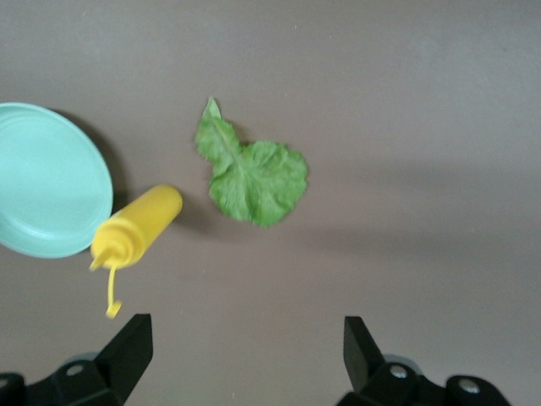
### Please determine whether the plate near column 43, row 183 is closer to the camera than the bottle near column 134, row 228.
no

### Is the lettuce near column 253, row 174 further away from the camera than the surface at column 51, row 393?
yes

### Are the camera and the surface at column 357, row 381 separated by more than 20 cm?
no

### Let me check the distance from the lettuce near column 253, row 174 to the bottle near column 134, row 228. Use cm.
15.8 cm

### The surface at column 421, row 96 is how far from the camera (cm)?
38.2 cm

### Tell me the distance between the camera and the surface at column 280, row 167. Use cm.
40.4 cm

### How far off is the surface at column 406, row 109 from whoever took this picture (cm)?
38.7 cm

